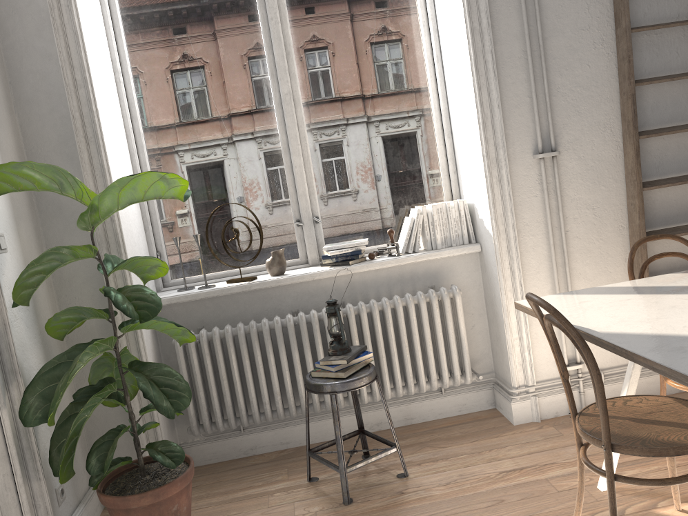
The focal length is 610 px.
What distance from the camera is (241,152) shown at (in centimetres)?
342

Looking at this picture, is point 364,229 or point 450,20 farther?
point 364,229

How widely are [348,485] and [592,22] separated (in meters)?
2.51

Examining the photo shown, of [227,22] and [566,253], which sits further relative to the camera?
[227,22]

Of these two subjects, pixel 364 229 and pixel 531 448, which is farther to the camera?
pixel 364 229

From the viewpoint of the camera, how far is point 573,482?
253cm

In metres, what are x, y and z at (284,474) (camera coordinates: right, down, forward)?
(-0.30, 1.08, 3.04)

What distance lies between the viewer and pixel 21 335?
8.14 ft

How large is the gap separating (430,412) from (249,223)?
1.46 metres

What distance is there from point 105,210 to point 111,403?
88 cm

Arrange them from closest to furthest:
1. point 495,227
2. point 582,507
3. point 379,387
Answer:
point 582,507 < point 379,387 < point 495,227

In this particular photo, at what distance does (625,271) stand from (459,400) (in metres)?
1.12

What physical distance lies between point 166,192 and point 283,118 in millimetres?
1131

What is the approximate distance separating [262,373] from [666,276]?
1920 millimetres

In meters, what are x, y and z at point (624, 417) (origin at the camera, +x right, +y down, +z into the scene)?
(0.94, 0.53, 2.04)

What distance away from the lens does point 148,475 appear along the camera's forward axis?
2.59 meters

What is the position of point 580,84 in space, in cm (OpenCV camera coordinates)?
(118, -87, 306)

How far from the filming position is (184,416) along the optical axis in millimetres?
3285

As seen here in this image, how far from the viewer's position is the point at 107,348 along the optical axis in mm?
2428

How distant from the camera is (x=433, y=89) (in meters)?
3.48

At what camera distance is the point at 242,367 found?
329 cm

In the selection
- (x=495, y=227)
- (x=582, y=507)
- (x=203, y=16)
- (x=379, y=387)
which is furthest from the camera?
(x=203, y=16)

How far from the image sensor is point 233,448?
3.31 metres
